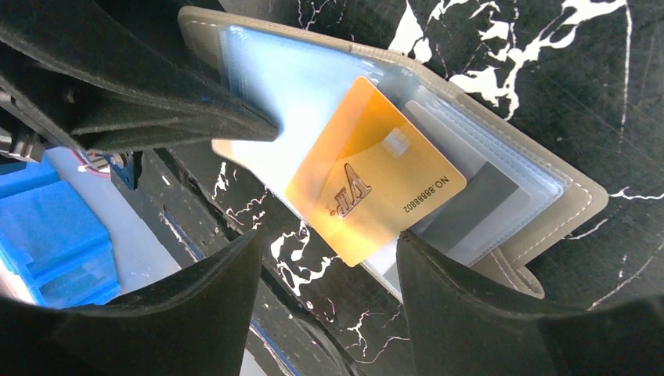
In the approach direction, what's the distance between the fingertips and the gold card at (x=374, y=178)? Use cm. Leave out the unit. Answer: 1
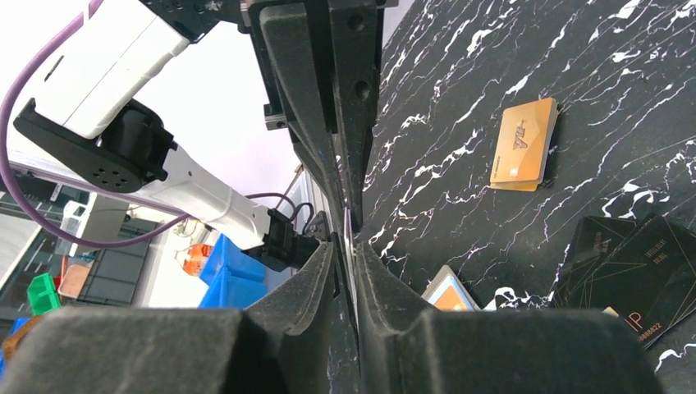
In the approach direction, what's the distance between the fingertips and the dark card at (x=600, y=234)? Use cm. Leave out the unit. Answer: 7
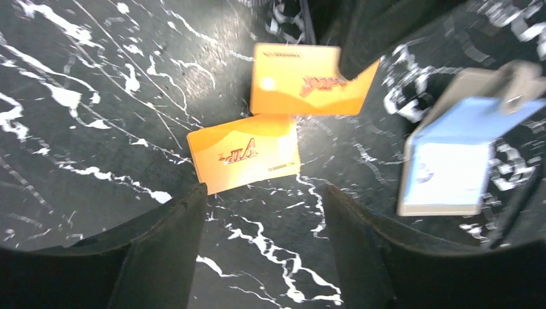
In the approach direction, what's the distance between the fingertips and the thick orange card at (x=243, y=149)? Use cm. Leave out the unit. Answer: 7
